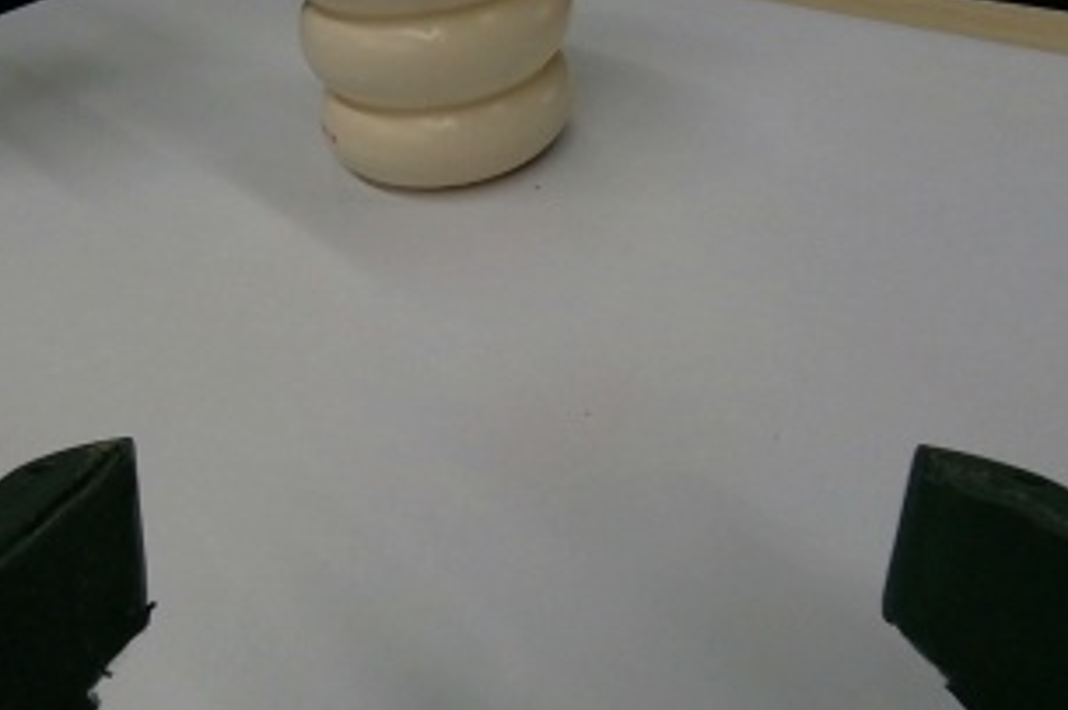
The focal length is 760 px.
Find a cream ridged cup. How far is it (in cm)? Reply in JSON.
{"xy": [435, 57], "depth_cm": 25.4}
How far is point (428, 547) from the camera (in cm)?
18.9
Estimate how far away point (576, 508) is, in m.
0.191
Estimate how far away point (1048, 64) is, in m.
0.297
